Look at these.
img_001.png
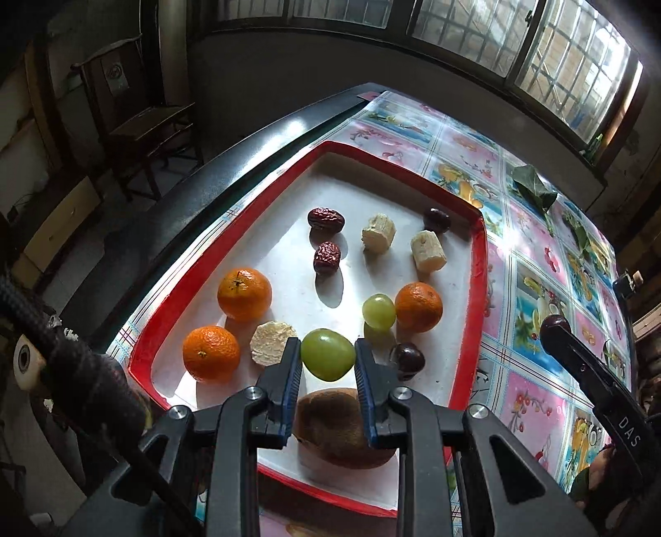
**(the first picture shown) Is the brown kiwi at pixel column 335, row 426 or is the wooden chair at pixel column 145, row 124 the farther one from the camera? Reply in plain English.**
Of the brown kiwi at pixel column 335, row 426 and the wooden chair at pixel column 145, row 124, the more remote from the camera is the wooden chair.

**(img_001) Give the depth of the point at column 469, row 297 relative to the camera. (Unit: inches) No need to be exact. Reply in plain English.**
The range from the camera to the point at column 469, row 297 is 8 inches.

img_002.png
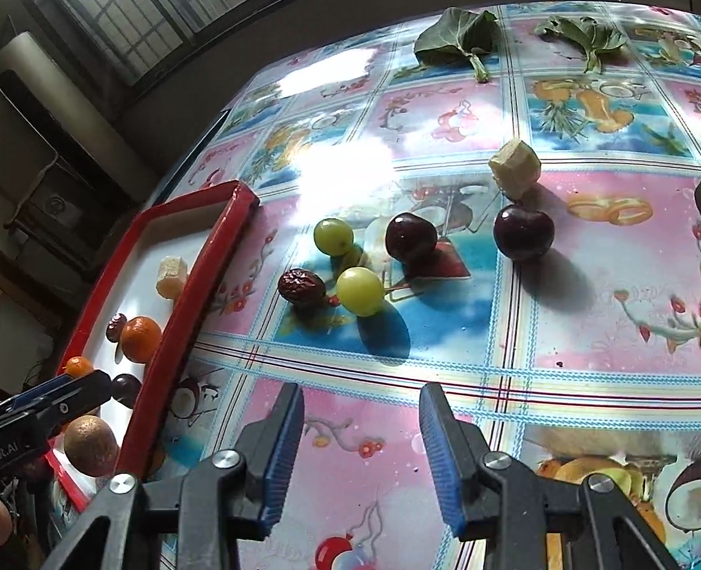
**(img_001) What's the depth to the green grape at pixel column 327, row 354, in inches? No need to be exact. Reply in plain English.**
The camera depth at the green grape at pixel column 327, row 354 is 4 inches.

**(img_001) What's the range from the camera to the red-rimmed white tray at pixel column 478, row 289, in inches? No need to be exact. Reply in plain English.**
The red-rimmed white tray at pixel column 478, row 289 appears at a camera distance of 8 inches.

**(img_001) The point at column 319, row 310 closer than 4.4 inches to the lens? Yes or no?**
no

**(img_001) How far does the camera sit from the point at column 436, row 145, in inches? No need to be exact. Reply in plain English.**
Judging by eye, the point at column 436, row 145 is 15 inches from the camera.

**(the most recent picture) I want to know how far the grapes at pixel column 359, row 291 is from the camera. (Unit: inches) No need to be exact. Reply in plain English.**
Seen from the camera, the grapes at pixel column 359, row 291 lie at a depth of 7 inches.

